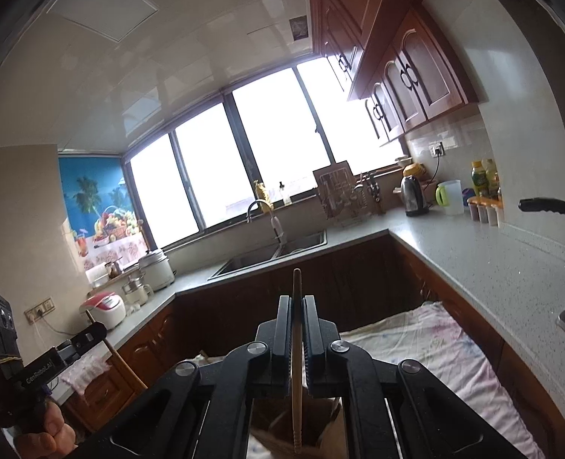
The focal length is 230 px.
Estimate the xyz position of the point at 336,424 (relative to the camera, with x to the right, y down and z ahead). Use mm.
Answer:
(59, 223, 191)

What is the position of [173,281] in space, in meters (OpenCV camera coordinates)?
(-0.875, 0.406, 1.679)

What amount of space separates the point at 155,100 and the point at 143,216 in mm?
1115

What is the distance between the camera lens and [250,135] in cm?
174.0

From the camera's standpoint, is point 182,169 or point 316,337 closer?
point 316,337

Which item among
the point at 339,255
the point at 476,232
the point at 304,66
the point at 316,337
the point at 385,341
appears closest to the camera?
the point at 316,337

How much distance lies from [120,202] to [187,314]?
1300mm

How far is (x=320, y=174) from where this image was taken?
152.6cm

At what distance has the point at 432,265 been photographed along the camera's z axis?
585 mm

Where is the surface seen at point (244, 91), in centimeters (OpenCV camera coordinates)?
(-32.8, -115.3, 167.4)

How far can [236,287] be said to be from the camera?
127.6 cm

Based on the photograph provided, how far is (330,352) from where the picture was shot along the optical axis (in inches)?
2.78

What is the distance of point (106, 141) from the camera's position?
153.7cm

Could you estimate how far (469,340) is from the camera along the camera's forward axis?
308 millimetres

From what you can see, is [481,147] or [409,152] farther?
[409,152]

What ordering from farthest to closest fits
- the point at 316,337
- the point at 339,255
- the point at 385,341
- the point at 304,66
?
1. the point at 304,66
2. the point at 339,255
3. the point at 385,341
4. the point at 316,337

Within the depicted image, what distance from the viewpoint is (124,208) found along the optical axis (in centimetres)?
184.8

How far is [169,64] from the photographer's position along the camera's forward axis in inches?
43.67

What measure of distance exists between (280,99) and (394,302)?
1.661m

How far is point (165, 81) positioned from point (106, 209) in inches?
46.56

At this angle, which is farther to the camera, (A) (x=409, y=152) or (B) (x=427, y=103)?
(A) (x=409, y=152)

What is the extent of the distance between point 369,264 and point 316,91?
4.482ft

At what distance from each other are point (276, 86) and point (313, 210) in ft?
3.505
